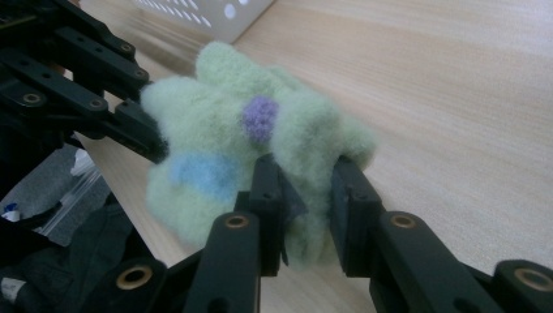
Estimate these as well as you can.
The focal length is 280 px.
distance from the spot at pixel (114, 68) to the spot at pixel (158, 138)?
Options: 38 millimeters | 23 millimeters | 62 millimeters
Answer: 62 millimeters
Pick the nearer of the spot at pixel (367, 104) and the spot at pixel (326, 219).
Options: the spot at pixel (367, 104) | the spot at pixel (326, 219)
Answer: the spot at pixel (326, 219)
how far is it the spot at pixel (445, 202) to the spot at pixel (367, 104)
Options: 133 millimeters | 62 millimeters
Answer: 62 millimeters
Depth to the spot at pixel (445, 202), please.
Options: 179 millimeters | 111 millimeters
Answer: 111 millimeters
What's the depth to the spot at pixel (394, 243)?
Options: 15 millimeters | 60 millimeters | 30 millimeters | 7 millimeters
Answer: 60 millimeters
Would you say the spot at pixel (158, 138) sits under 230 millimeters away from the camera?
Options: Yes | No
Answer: Yes
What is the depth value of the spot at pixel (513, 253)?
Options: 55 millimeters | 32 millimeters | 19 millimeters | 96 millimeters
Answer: 96 millimeters
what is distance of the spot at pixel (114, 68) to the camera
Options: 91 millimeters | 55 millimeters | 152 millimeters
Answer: 152 millimeters
